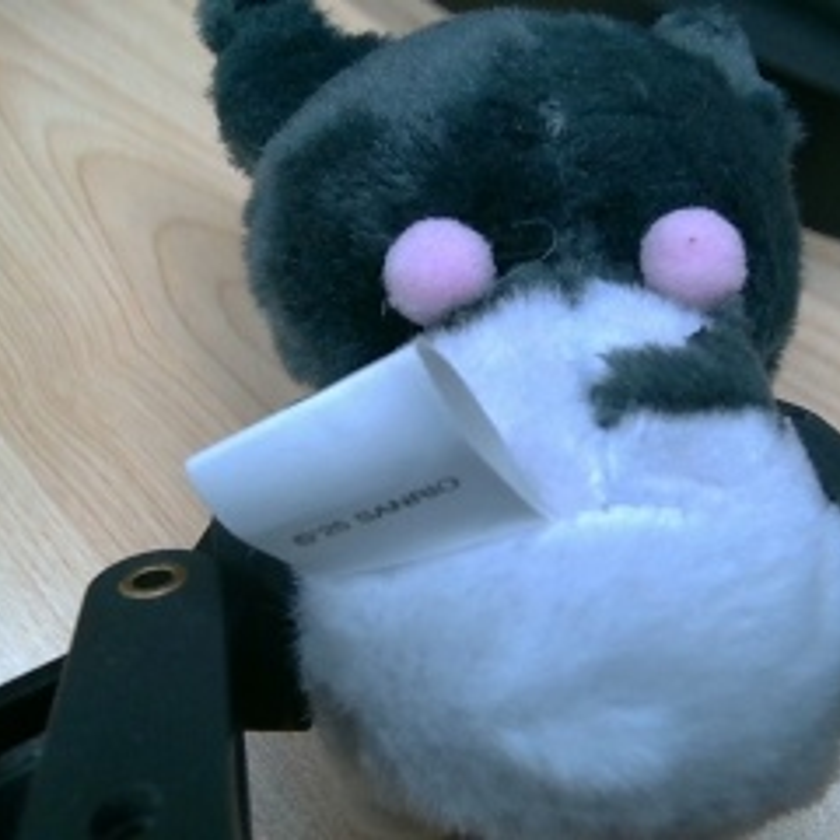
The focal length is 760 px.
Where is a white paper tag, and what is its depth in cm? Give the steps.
Position in the image: (369, 481)
Opposite edges: (315, 397), (401, 562)
Apparent size = sqrt((401 - 315)**2 + (562 - 397)**2) = 186 px
Actual size ~ 1.6 cm
Distance = focal length * actual size / apparent size = 760 * 1.6 / 186 = 6.5 cm
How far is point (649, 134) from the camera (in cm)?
7.0
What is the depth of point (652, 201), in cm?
7.0
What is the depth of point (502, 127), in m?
0.068
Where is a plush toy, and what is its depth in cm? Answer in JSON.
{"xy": [586, 680], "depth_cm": 5.9}
